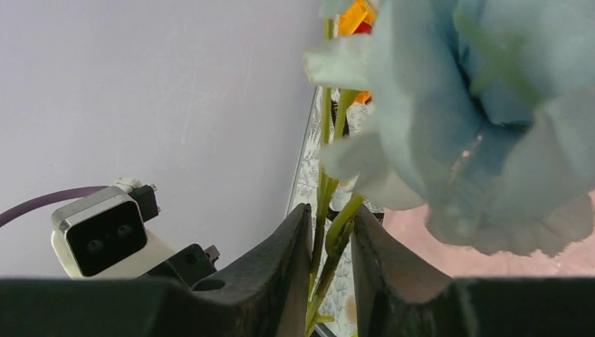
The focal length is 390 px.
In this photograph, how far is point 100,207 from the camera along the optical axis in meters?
0.24

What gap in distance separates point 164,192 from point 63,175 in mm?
167

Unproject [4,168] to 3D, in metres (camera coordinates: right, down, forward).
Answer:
(-0.469, -0.001, 0.672)

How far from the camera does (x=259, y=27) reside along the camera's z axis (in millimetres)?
797

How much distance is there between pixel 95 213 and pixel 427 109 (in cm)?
22.2

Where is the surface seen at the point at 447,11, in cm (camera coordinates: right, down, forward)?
(2.8, -3.0, 7.1)

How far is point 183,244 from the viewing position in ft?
2.70

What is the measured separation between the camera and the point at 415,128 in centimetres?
6.8

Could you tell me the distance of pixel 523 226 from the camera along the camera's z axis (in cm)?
7.1

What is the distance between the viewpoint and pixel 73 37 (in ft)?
2.21

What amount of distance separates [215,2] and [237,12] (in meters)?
0.05

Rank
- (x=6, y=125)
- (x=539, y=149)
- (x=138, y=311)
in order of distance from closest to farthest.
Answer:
(x=138, y=311) → (x=539, y=149) → (x=6, y=125)

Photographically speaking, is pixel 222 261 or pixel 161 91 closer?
pixel 161 91

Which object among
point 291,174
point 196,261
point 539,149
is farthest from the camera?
point 291,174

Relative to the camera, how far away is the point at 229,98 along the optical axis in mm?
801

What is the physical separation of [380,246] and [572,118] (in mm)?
53

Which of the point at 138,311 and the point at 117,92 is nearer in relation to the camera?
the point at 138,311

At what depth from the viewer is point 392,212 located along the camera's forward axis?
515mm

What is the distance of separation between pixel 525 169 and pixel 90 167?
2.534 feet

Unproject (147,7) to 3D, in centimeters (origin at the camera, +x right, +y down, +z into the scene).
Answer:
(-26.2, -28.3, 70.8)

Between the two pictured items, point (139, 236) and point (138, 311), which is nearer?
point (138, 311)

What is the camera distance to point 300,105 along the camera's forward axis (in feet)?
2.85

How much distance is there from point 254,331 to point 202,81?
2.521ft
